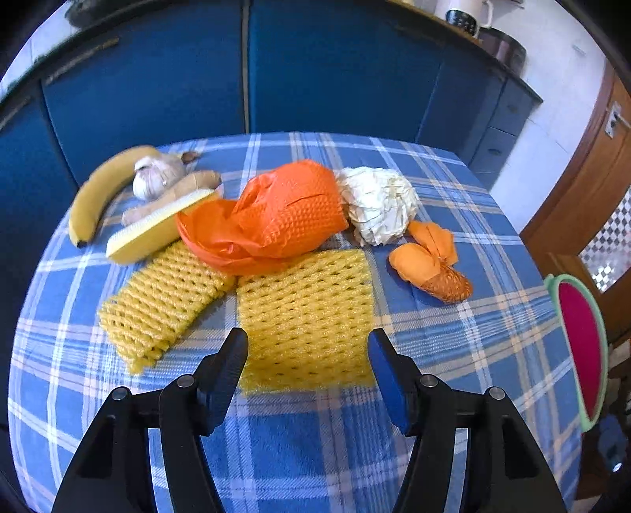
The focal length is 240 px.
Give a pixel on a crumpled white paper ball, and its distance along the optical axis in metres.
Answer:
[378,208], 0.144 metres

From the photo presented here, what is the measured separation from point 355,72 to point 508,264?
0.450 metres

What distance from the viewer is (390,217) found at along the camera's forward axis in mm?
145

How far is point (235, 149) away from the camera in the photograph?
0.239 m

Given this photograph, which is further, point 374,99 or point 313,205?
point 374,99

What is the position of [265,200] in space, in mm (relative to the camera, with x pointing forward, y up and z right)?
(138, 41, -26)

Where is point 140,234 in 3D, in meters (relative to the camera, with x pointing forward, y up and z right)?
(0.121, 0.021, -0.104)

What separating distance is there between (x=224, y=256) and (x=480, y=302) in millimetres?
180

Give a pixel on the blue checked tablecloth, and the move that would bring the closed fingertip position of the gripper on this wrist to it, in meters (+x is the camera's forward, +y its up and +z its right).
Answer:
(315,434), offset (-0.029, -0.048, 0.003)

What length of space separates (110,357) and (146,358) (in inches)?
1.43

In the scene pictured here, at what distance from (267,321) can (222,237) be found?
0.050 metres

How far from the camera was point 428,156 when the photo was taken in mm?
280

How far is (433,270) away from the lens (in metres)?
0.135

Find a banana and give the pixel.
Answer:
(103,189)

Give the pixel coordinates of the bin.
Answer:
(559, 299)

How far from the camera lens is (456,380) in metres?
0.119

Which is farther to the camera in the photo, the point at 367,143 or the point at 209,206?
the point at 367,143

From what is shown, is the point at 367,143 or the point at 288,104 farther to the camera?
the point at 288,104

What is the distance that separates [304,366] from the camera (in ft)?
0.381

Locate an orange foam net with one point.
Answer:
[284,213]

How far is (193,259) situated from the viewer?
134 millimetres

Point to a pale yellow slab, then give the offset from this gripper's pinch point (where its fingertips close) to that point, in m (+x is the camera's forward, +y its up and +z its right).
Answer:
(154,233), offset (-0.004, 0.057, -0.096)

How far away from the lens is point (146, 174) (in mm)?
168
